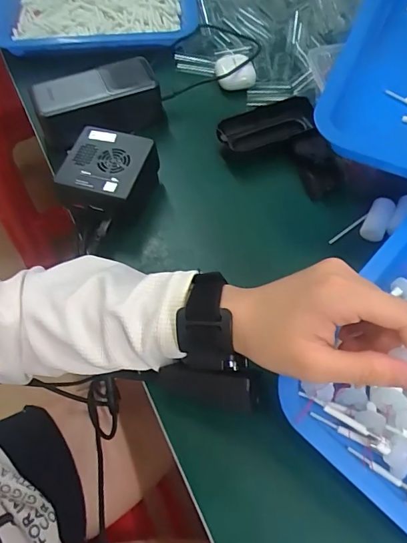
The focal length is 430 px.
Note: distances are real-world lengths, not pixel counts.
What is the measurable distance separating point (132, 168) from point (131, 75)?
0.444 ft

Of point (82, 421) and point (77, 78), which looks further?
point (82, 421)

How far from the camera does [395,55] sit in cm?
42.3

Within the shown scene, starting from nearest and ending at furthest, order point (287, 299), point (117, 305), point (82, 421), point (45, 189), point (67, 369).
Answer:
point (287, 299)
point (117, 305)
point (67, 369)
point (82, 421)
point (45, 189)

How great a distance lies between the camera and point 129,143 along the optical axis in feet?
1.296

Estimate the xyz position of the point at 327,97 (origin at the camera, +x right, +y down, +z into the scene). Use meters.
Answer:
(0.104, -0.146, 0.358)

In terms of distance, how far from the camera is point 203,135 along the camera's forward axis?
0.469 meters

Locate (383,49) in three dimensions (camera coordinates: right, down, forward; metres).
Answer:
(0.175, -0.217, 0.417)

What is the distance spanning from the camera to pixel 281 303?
248mm

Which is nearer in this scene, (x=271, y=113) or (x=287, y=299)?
(x=287, y=299)

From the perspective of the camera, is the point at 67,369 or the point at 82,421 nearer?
the point at 67,369

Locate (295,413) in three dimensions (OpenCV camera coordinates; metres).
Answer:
(0.060, 0.092, 0.276)

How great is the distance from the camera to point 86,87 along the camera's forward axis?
0.427 metres

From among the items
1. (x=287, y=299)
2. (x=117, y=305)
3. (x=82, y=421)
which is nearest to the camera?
(x=287, y=299)

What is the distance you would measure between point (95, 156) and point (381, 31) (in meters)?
0.314

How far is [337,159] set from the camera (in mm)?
422

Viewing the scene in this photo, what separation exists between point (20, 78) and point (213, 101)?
237 millimetres

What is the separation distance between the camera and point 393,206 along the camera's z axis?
40.4cm

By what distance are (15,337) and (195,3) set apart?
0.505 metres

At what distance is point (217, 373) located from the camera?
0.955ft

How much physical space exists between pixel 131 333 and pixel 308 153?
270 millimetres

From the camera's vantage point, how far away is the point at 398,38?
0.446 m

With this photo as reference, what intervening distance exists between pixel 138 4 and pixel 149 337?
49.4 centimetres
